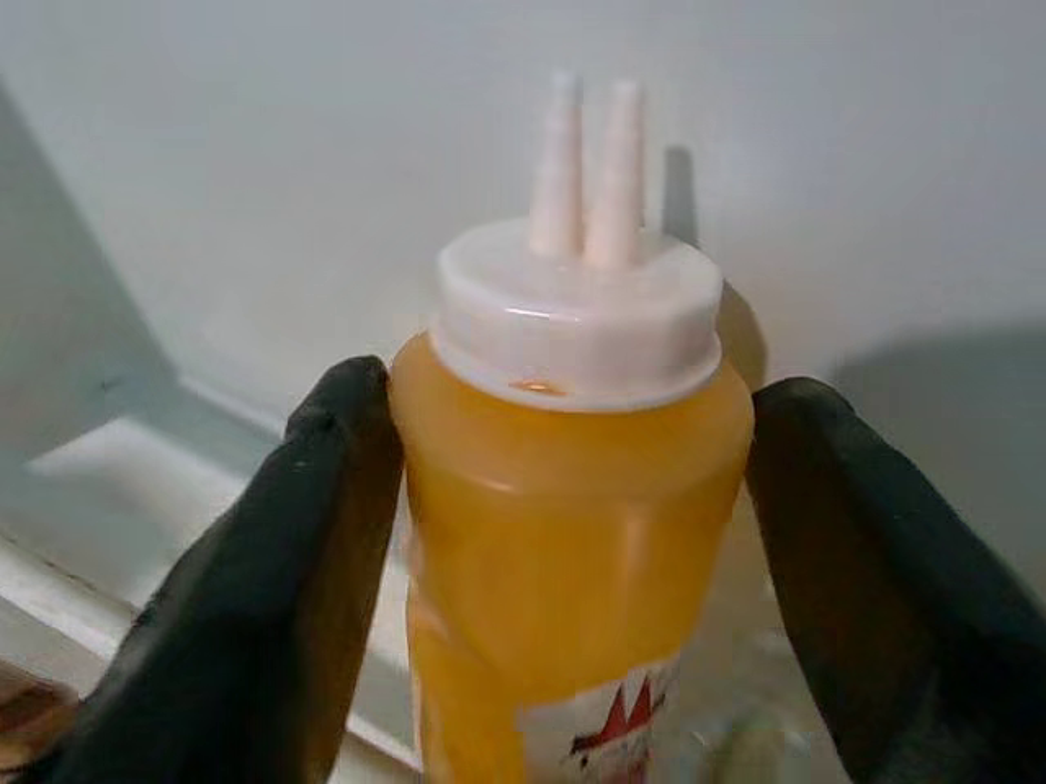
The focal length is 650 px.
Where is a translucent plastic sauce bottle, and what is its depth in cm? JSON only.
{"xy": [572, 409], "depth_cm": 7.1}
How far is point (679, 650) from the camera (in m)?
0.088
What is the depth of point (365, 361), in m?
0.089
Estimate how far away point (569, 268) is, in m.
0.076
